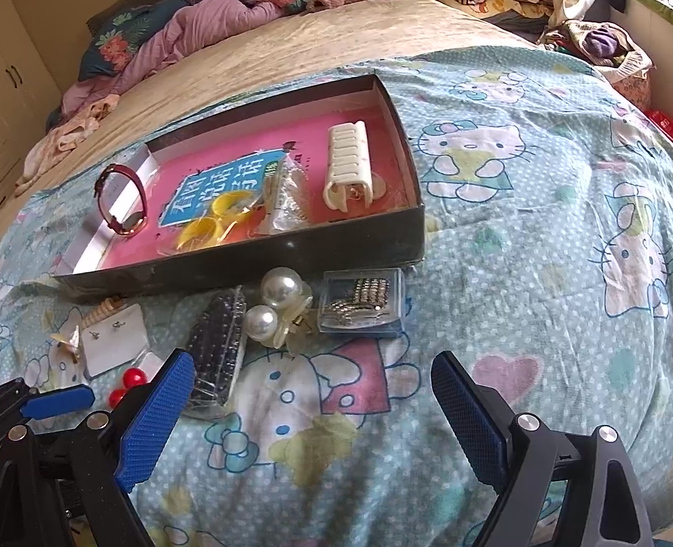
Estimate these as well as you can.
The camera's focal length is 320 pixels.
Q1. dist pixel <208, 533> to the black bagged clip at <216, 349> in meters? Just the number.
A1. 0.107

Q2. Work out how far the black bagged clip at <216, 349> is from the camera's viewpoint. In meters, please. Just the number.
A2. 0.160

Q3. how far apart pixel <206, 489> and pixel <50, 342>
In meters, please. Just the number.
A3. 0.224

